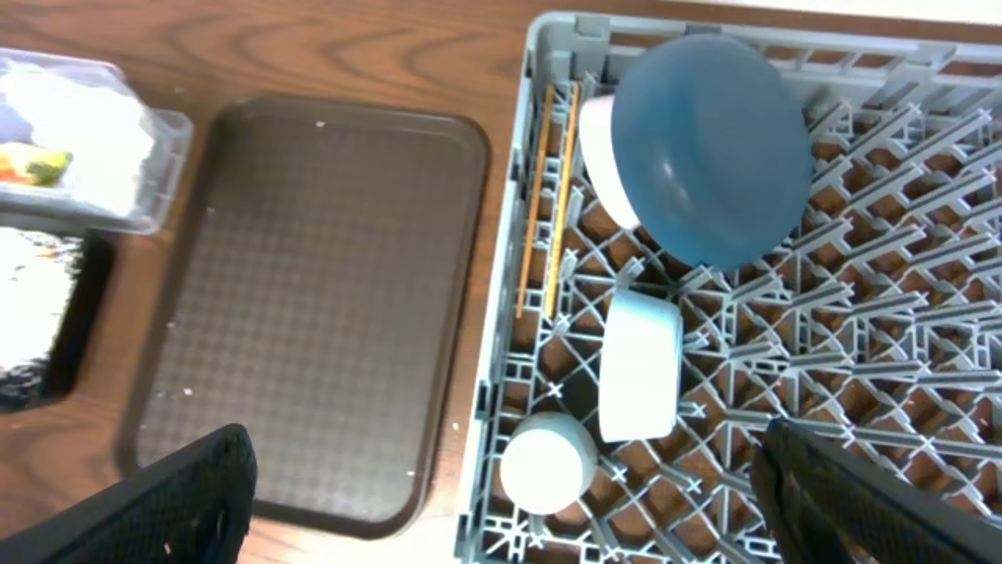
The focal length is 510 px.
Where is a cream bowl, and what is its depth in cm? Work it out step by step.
Position in the image: (603, 165)
Edges: (592, 99), (619, 227)
Span in the image = √((619 − 592)² + (227 − 99)²) = 131 px
Actual span ≈ 10.5 cm
Distance = focal length × actual span ÷ span in the image = 510 × 10.5 ÷ 131 = 40.9 cm
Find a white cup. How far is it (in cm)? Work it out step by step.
Position in the image: (547, 467)
Edges: (510, 500), (583, 427)
Span in the image = √((583 − 510)² + (500 − 427)²) = 103 px
Actual span ≈ 7.9 cm
Distance = focal length × actual span ÷ span in the image = 510 × 7.9 ÷ 103 = 39.1 cm
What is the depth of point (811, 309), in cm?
46.1
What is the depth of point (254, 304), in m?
0.503
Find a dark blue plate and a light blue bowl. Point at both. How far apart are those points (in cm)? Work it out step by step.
Dark blue plate: pixel (713, 149), depth ≈ 37.0 cm
Light blue bowl: pixel (641, 368), depth ≈ 35.1 cm
Gap across the image ≈ 16.7 cm
Depth gap = 37.0 − 35.1 = 1.9 cm
Distance = √(gap across the image² + depth gap²) = √(16.7² + 1.9²) = 16.8 cm
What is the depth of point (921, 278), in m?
0.463
